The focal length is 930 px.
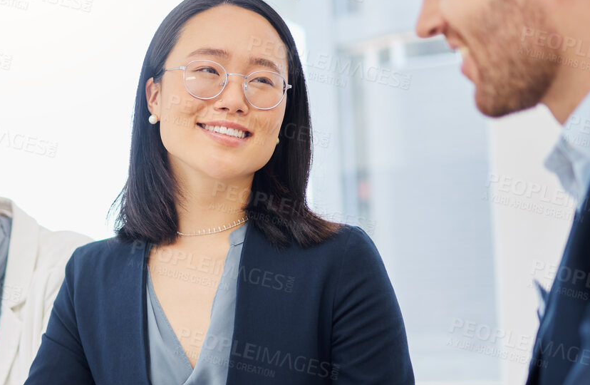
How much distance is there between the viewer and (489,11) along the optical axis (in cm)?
87

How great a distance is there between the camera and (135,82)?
12.6 ft

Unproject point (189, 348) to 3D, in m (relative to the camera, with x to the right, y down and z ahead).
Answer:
(-0.18, 0.26, 1.53)

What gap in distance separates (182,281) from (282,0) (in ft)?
7.26

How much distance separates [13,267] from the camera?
7.01ft

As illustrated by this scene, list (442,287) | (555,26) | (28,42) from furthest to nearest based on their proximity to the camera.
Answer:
1. (28,42)
2. (442,287)
3. (555,26)

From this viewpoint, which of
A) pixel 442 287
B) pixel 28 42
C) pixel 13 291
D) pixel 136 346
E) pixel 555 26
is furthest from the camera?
pixel 28 42

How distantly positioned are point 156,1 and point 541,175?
1.79 m

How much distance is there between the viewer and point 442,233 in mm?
3426

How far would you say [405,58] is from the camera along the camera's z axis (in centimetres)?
350

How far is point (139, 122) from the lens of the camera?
1.75 m

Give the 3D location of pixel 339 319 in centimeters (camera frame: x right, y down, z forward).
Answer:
(7, 21, 151)

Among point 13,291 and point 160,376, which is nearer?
point 160,376

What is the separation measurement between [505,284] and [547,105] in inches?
72.7

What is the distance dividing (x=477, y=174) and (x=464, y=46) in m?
2.53

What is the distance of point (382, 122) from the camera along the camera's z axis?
357 centimetres

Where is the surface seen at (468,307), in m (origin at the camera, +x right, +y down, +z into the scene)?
(0.62, 0.41, 3.36)

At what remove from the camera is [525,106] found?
924 millimetres

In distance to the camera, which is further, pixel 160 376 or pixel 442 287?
pixel 442 287

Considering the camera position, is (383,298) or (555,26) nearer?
(555,26)

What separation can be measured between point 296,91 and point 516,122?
1174 mm

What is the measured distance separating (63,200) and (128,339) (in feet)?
8.09

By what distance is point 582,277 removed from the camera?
2.50 ft
